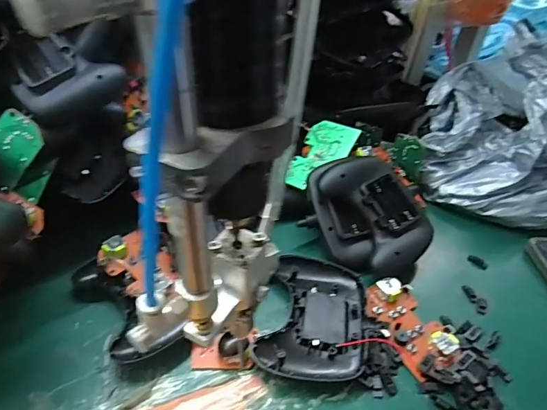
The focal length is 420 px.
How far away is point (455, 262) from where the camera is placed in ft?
1.532

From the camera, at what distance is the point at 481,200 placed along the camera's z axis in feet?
1.654

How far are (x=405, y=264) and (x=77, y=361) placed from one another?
30.8cm

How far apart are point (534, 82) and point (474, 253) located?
21.7 centimetres

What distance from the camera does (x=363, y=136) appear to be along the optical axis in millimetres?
538

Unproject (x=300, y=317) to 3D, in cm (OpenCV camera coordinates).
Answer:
(2.3, 9.9, 37.6)

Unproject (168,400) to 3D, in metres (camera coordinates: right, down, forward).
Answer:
(-0.079, 0.148, 0.315)

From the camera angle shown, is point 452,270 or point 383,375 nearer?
point 383,375

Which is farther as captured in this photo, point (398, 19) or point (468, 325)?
point (398, 19)

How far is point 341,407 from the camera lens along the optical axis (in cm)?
32.9

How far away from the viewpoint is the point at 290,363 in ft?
1.143

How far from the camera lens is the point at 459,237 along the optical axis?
49.3 centimetres

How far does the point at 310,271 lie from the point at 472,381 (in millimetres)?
159

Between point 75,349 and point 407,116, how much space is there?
17.25 inches

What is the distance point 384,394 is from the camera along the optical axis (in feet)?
1.123

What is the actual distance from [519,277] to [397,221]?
0.140 m

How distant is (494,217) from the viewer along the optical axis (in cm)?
49.8

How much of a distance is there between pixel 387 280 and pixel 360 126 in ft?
0.727

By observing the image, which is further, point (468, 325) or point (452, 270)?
point (452, 270)

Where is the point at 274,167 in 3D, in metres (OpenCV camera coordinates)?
(0.000, -0.018, 0.200)

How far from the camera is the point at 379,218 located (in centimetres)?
42.8

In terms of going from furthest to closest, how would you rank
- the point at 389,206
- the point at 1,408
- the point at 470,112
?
the point at 470,112 > the point at 389,206 > the point at 1,408

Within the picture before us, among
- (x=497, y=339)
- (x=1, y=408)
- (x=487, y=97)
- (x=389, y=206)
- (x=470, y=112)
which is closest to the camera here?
(x=1, y=408)
